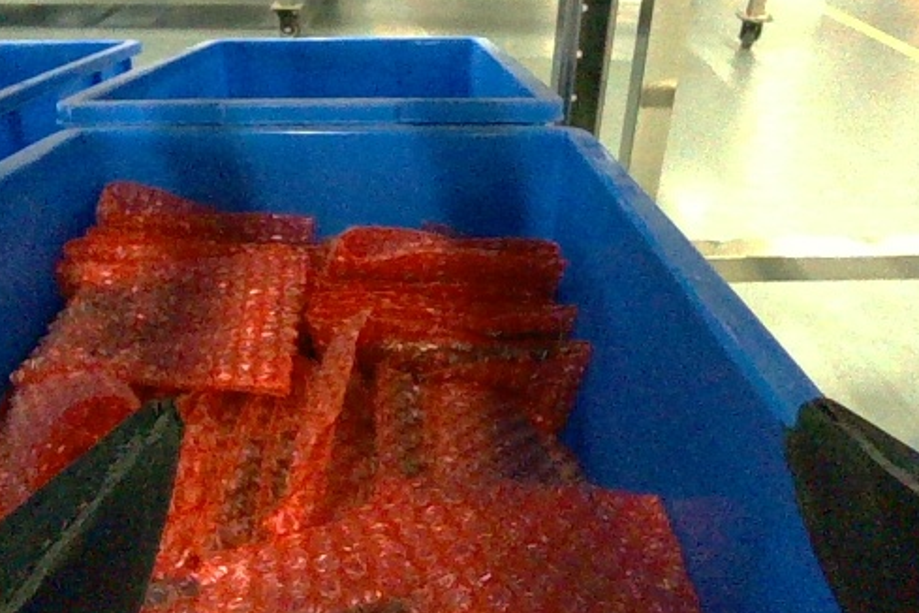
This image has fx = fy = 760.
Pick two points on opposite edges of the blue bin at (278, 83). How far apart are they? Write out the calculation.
True size ≈ 35.4 cm
Endpoints: (98, 86), (535, 79)
Apparent size = √((535 − 98)² + (86 − 79)²) = 437 px
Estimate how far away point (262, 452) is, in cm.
32.9
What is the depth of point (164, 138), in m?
0.50
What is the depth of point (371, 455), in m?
0.33
